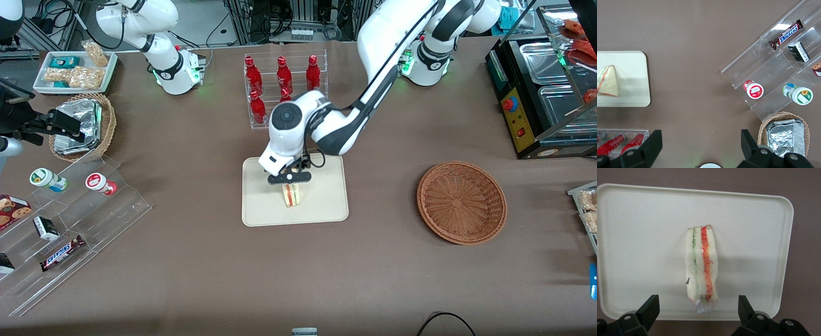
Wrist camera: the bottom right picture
Is the tray located at x=639, y=238 left or right of the gripper, and by how much? Answer: left: 12.5 cm
If the gripper moves 30 cm in the direction it points, is it still short of the tray located at x=639, y=238, or not? (Y/N) Answer: N
For this image, determine the depth of the sandwich located at x=701, y=266. Answer: around 23.3 cm
Please tell me how far I should go up or down in the end effector's frame to center on the tray located at x=639, y=238. Answer: up: 6.5 cm
